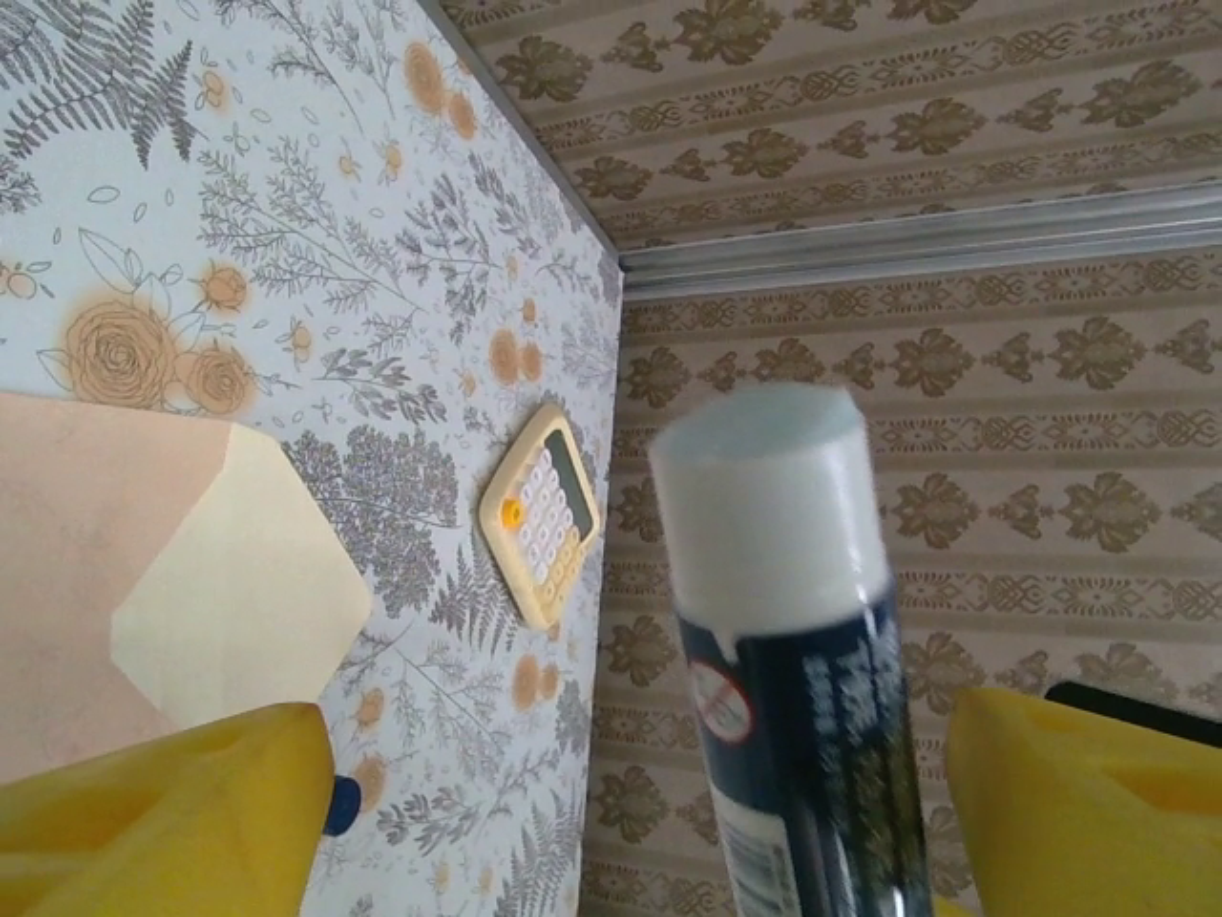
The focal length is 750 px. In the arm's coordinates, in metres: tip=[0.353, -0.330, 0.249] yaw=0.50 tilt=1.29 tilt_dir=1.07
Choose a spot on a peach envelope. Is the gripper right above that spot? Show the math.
Peach envelope: pixel (184, 591)
Spot straight below the gripper: (631, 732)
Error right in the image ≈ 0.126 m, ignoring height (the point only appears left of the landing spot because of the viewpoint)
Error up in the image ≈ 0.005 m
Image right, in the arm's axes = (cos(yaw), sin(yaw)) = (cos(0.50), sin(0.50)) = (0.878, 0.479)
Image up, in the arm's axes = (-sin(yaw), cos(yaw)) = (-0.479, 0.878)
Move = error right × image right + error up × image up = 0.126 × (0.878, 0.479) + 0.005 × (-0.479, 0.878) = (0.108, 0.065) m
Target = tip + move = (0.353, -0.330) + (0.108, 0.065) = (0.461, -0.265) m
Length of the move = √(0.108² + 0.065²) = 0.126 m
Lined up (within 0.02 m)? 0.126 ≥ 0.02, so no
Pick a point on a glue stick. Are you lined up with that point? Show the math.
Glue stick: pixel (783, 583)
Spot straight below the gripper: (631, 732)
Error right in the image ≈ -0.017 m, ignoring height (the point only appears right of the landing spot because of the viewpoint)
Error up in the image ≈ 0.021 m
Image right, in the arm's axes = (cos(yaw), sin(yaw)) = (cos(0.50), sin(0.50)) = (0.878, 0.479)
Image up, in the arm's axes = (-sin(yaw), cos(yaw)) = (-0.479, 0.878)
Move = error right × image right + error up × image up = -0.017 × (0.878, 0.479) + 0.021 × (-0.479, 0.878) = (-0.025, 0.010) m
Target = tip + move = (0.353, -0.330) + (-0.025, 0.010) = (0.328, -0.320) m
Length of the move = √((-0.025)² + 0.010²) = 0.027 m
Lined up (within 0.02 m)? 0.027 ≥ 0.02, so no
